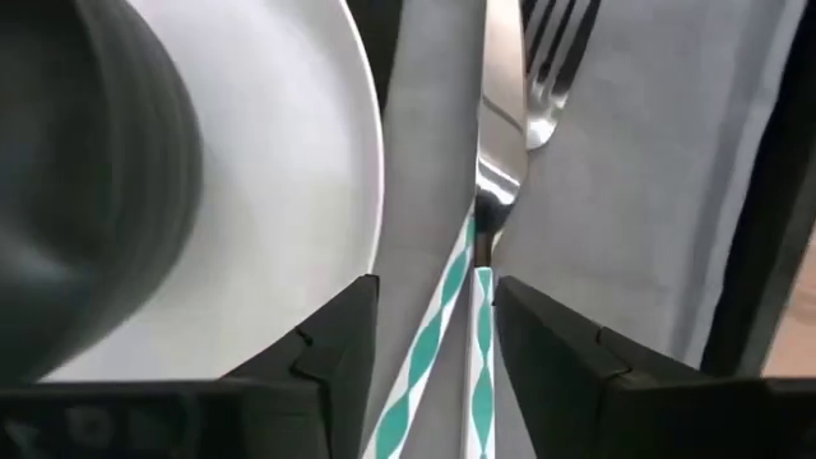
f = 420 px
fingertip-to-handles at pixel (449, 306) distance: 2.0 inches
hand lateral shift for the knife at pixel (500, 77): 0.9 inches right
TCP delta to the fork at pixel (556, 51): 1.6 inches right, then 2.5 inches up, then 2.4 inches forward
